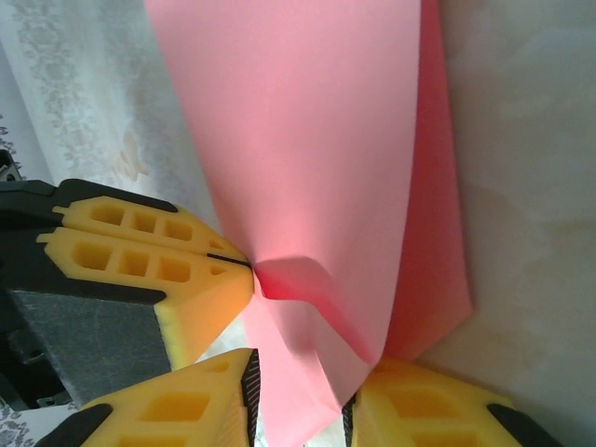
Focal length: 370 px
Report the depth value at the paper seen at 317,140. 8.4 cm
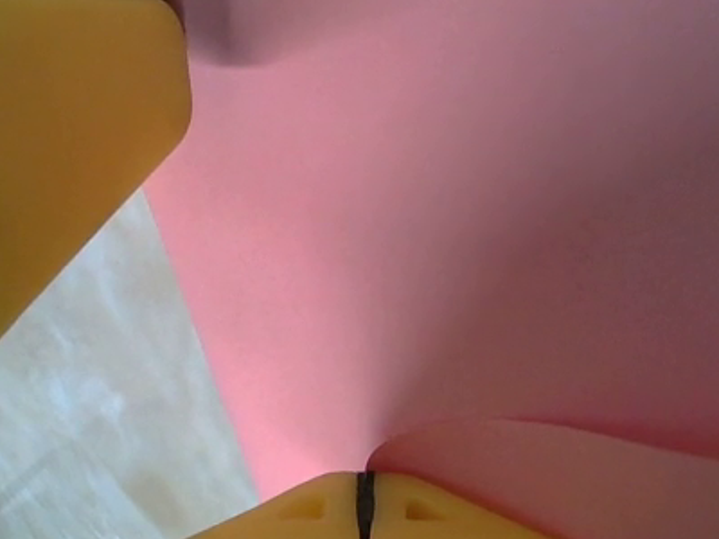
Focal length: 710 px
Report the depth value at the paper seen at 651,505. 6.9 cm
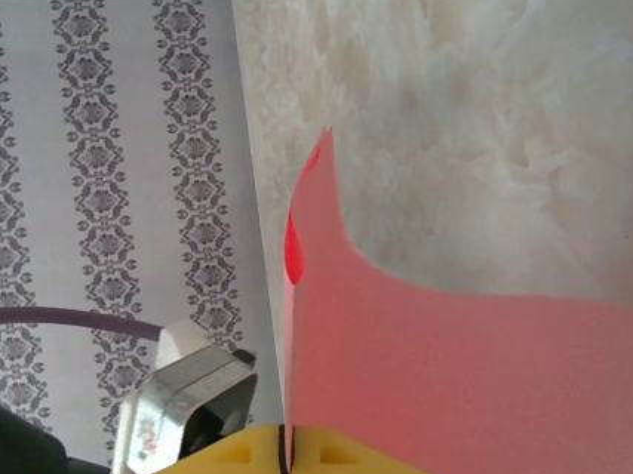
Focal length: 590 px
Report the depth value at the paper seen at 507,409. 16.3 cm
